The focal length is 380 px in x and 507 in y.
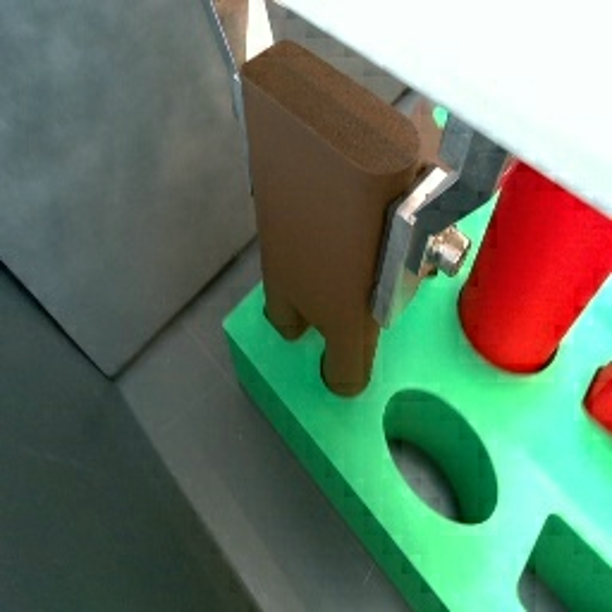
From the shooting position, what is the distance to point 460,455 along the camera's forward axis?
19.3cm

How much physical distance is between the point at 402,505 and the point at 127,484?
0.421 feet

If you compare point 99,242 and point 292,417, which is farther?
point 99,242

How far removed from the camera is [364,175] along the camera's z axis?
0.368 ft

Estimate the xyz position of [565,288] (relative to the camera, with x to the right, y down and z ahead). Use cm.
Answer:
(10.7, -0.6, 14.8)

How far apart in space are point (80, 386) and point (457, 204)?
0.20 meters

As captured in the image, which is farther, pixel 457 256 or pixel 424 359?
pixel 424 359

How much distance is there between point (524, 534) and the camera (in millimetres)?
155

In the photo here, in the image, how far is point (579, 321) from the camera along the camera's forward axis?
0.652 ft

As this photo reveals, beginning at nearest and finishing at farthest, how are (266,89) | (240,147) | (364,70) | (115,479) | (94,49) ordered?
(266,89) < (115,479) < (94,49) < (240,147) < (364,70)

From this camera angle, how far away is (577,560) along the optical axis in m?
0.16

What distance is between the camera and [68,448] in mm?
158

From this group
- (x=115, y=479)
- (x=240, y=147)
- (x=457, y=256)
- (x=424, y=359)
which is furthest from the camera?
(x=240, y=147)

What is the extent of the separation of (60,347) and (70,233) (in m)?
0.06

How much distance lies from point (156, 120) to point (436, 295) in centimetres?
20.4

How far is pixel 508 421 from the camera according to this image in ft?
0.58

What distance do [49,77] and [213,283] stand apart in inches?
5.53

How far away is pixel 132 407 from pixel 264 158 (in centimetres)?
16.6

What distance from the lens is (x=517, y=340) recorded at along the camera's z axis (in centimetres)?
17.4

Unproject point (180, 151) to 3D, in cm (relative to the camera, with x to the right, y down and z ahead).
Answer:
(-8.5, -8.4, 26.7)

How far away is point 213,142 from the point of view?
0.28m

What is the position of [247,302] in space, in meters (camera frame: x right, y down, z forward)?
(-0.030, -0.003, 0.217)
